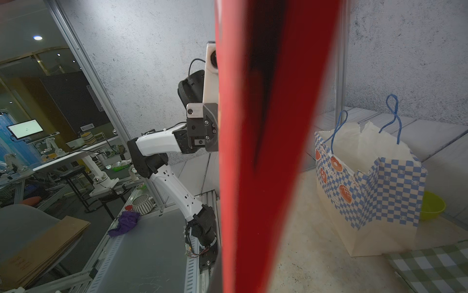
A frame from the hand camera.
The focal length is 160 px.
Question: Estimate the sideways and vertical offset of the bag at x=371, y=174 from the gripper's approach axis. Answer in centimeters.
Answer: Right: 30.2 centimeters, down: 10.4 centimeters

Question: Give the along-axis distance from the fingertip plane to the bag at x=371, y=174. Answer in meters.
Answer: 0.242 meters

